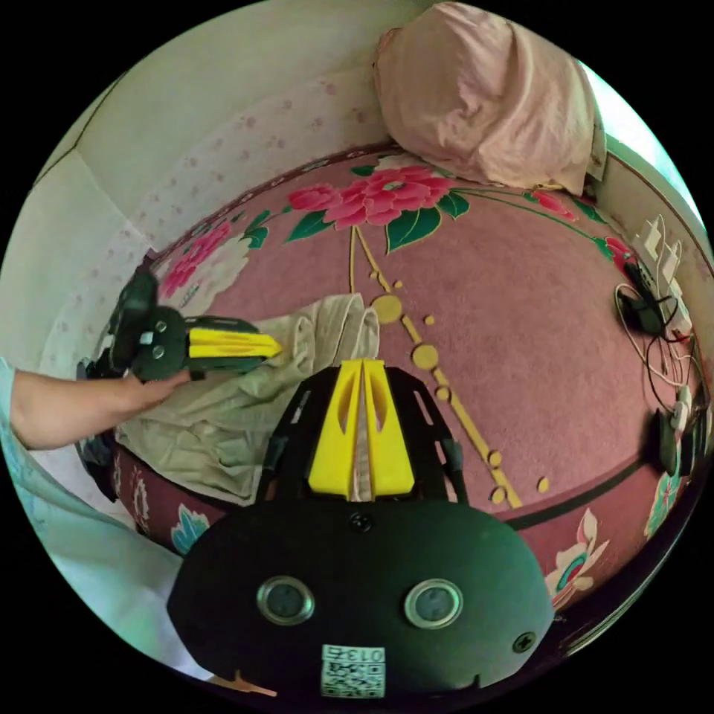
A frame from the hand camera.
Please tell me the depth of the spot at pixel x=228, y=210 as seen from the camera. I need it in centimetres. I'd estimate 103.7cm.
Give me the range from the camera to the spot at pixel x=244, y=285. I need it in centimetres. The depth is 46.0cm.
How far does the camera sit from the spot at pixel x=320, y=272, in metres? It's 0.392m away.
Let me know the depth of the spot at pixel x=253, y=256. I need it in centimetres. 52.3cm.
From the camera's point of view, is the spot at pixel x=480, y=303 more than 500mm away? No
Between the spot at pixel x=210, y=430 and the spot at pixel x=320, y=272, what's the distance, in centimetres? I'd say 34.2cm.
